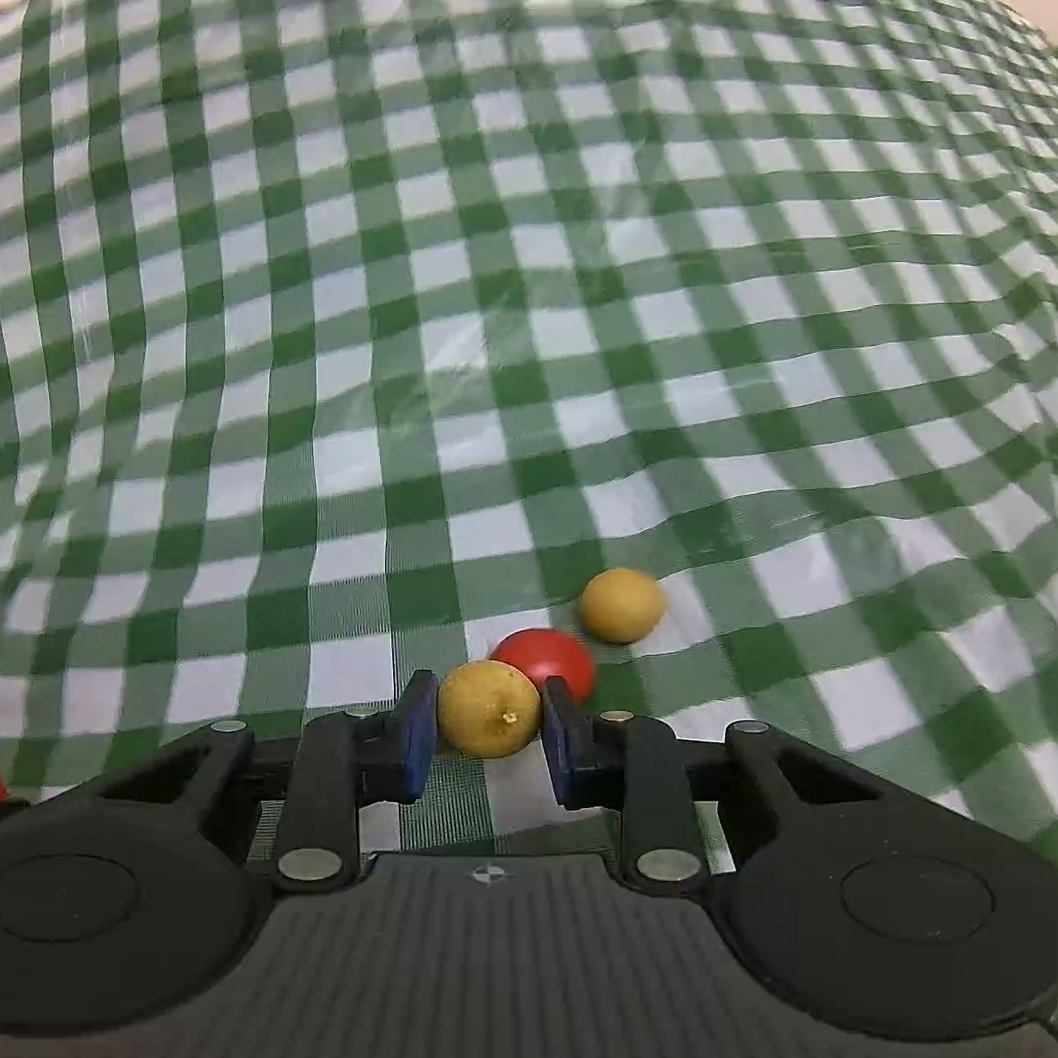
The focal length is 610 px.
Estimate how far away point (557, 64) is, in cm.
32.4
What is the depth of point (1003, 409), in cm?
24.2
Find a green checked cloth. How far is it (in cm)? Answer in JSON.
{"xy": [277, 354], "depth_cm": 32.8}
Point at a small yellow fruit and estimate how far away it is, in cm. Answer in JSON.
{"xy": [490, 710], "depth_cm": 13.1}
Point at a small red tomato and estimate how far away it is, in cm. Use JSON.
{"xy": [539, 652], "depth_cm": 19.1}
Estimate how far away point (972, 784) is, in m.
0.137
